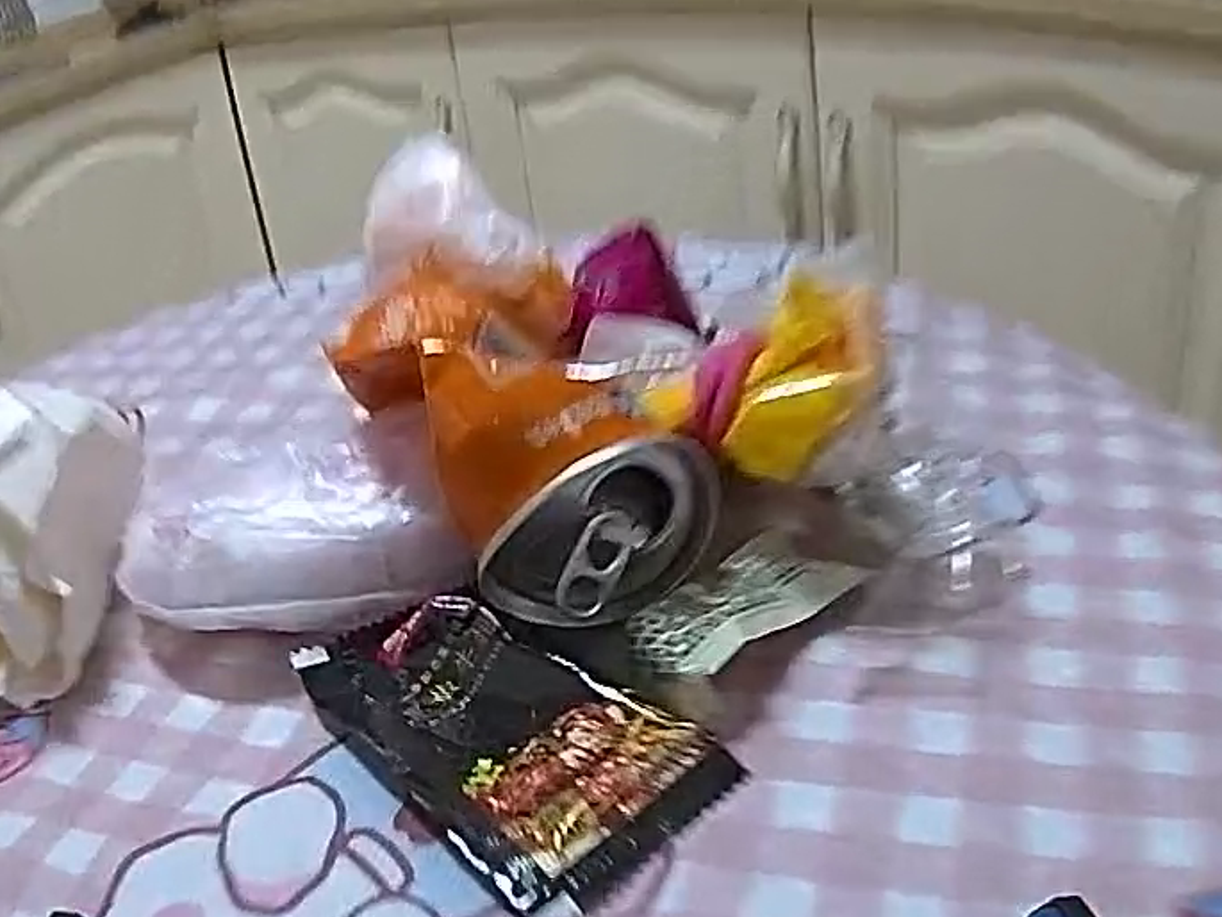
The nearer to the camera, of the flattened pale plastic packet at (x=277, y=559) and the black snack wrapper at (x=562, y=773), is the black snack wrapper.
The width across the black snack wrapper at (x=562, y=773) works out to 45 millimetres.
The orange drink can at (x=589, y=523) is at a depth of 226 millimetres.
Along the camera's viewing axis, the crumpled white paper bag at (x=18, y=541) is 239 millimetres out.
